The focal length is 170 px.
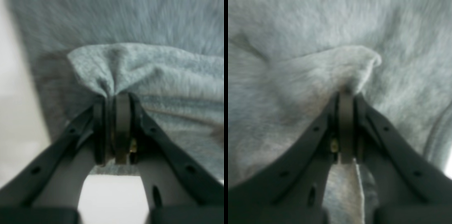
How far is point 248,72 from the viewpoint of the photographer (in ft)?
0.464

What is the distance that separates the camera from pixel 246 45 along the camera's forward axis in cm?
14.3

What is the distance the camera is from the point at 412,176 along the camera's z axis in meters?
0.054

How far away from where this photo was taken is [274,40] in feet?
0.460

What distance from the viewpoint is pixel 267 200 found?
0.162ft

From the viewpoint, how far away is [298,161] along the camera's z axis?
0.065 metres

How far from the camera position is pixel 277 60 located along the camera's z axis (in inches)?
5.57

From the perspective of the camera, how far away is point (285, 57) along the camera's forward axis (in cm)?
14.1

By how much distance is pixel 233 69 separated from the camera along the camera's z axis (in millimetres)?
141

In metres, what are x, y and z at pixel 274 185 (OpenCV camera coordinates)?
(-0.020, 0.023, 0.055)
